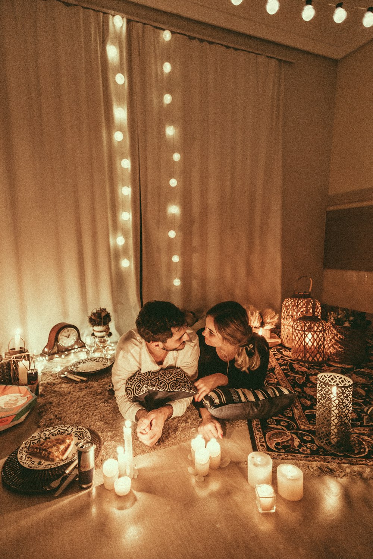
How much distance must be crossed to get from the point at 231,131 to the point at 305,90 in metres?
1.10

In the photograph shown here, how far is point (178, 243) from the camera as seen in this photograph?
2918mm

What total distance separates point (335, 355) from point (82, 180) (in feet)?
8.01

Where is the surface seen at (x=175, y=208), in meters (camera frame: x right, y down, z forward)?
(-0.11, -0.68, 2.90)

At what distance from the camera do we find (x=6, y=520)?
3.24ft

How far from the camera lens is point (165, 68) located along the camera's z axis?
2699 millimetres

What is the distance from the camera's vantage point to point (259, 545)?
35.4 inches

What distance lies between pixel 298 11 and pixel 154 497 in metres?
3.80

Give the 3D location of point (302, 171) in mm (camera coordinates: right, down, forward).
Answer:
(1311, -1222, 3432)

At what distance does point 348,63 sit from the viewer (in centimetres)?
329

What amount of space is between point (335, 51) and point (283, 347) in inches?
125

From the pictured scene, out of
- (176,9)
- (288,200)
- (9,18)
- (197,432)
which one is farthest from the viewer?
(288,200)

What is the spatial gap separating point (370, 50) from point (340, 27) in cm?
38

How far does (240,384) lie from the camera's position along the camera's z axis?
171 cm

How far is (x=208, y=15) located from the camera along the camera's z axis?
2.73 meters

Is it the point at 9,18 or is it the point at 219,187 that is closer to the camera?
the point at 9,18

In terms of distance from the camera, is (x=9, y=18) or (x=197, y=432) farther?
(x=9, y=18)

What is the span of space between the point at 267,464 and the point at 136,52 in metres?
3.06

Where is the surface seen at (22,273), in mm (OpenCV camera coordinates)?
(-1291, -49, 2395)

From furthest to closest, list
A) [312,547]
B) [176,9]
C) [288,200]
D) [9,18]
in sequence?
[288,200], [176,9], [9,18], [312,547]

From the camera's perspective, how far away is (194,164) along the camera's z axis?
2.92 metres

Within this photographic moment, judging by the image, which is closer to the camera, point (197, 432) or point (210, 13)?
point (197, 432)

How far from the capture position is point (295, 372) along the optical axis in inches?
84.2
